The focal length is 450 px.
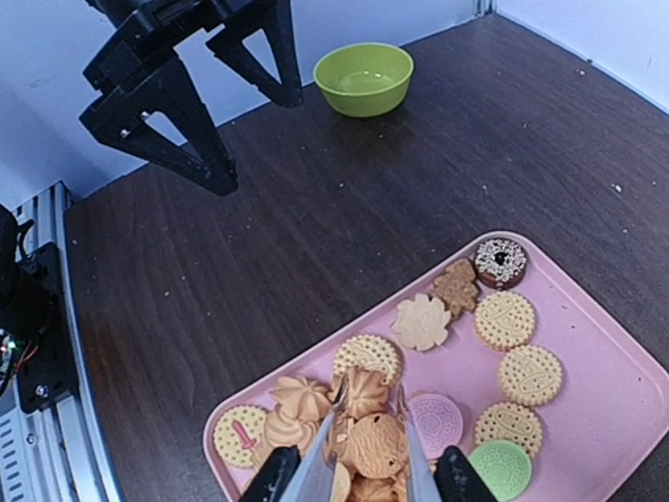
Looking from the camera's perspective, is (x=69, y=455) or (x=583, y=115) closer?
(x=69, y=455)

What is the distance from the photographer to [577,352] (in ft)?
0.983

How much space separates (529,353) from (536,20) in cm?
55.1

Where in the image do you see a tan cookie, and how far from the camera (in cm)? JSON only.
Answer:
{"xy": [374, 444], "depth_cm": 26.9}

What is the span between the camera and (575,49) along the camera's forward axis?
1.810ft

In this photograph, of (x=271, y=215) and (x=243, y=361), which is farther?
(x=271, y=215)

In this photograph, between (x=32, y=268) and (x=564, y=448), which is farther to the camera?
(x=32, y=268)

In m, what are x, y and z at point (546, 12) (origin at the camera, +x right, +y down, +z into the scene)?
(0.320, -0.360, 0.559)

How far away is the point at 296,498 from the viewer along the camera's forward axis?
0.073 meters

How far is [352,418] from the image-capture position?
29.1 cm

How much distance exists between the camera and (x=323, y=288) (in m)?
0.376

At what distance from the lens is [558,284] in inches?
13.09

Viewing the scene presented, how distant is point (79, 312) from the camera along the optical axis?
401 millimetres

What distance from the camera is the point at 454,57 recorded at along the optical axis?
552 mm

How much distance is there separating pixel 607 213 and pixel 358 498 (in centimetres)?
33.1

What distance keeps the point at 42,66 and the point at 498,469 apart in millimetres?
596

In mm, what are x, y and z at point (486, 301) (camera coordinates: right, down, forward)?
(116, 40, 329)

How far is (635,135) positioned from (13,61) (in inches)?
28.67
